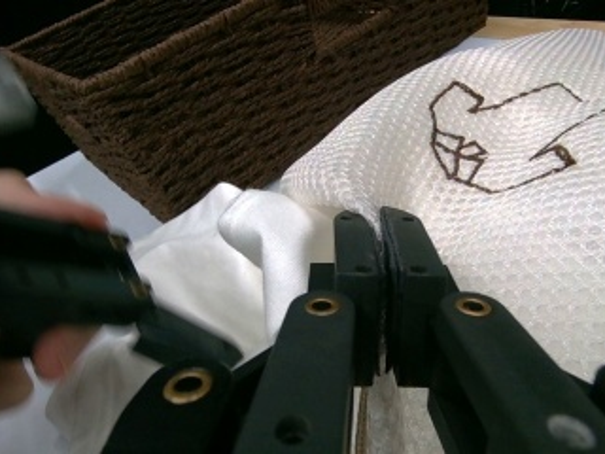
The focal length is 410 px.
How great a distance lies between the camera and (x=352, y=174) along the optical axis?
0.162 metres

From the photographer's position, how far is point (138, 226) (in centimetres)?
33.5

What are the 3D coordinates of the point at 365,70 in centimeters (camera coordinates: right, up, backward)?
(5.2, 12.8, -33.2)

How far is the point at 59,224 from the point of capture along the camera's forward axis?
145mm

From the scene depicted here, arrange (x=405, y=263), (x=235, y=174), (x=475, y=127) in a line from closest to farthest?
(x=405, y=263)
(x=475, y=127)
(x=235, y=174)

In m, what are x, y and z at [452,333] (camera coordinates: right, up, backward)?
(0.024, -0.017, -0.064)

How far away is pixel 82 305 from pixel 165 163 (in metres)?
0.143

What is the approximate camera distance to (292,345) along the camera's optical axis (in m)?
0.063

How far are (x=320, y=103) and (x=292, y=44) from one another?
5.0cm

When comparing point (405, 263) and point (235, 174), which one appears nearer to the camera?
point (405, 263)

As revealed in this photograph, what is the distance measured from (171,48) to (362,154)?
13.8cm

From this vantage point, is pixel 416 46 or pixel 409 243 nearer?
pixel 409 243

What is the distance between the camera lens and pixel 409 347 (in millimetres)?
77

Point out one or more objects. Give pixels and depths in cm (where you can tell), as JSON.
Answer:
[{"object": "mesh", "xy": [581, 207]}, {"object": "garment", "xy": [259, 235], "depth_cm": 13.9}]

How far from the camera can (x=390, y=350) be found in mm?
83

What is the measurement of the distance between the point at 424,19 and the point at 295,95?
14.7 centimetres

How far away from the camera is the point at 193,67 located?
0.249 m

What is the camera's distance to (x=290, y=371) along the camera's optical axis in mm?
58
